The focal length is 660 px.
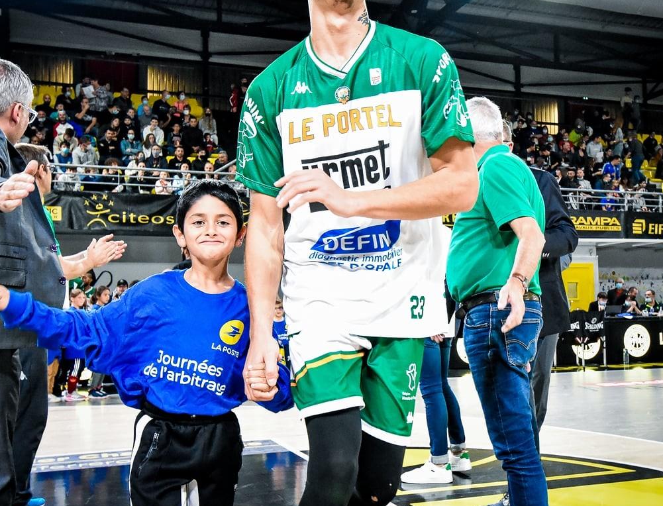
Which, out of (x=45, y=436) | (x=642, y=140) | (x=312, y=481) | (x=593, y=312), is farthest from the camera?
(x=642, y=140)

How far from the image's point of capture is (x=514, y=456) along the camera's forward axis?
93.3 inches

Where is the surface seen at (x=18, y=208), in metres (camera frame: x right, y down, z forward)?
(-1.07, -0.15, 2.26)

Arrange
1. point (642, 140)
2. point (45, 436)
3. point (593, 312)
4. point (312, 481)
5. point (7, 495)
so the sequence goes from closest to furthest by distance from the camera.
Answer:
point (312, 481), point (7, 495), point (45, 436), point (593, 312), point (642, 140)

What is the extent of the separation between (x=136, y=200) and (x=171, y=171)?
89 cm

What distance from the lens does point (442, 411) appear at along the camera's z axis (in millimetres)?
3944

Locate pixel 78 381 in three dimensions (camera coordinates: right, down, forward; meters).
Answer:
(-3.95, 2.01, 10.32)

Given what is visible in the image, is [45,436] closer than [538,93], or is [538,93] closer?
[45,436]

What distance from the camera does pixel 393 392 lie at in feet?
6.26

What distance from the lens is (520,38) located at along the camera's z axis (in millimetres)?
21371

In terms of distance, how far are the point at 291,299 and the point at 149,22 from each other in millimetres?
17421

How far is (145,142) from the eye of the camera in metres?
14.8

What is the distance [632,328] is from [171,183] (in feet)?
32.3

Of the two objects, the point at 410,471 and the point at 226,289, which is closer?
the point at 226,289

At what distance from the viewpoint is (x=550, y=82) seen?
77.5 ft

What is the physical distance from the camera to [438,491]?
378 centimetres

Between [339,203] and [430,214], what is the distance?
0.28 meters

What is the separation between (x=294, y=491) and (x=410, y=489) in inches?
26.2

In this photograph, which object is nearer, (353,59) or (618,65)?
(353,59)

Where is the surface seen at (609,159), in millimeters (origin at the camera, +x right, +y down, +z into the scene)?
(8393, -2805, 20001)

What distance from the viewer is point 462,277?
2.69 m

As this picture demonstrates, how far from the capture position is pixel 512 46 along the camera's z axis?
2134 cm

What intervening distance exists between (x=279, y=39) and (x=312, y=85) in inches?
712
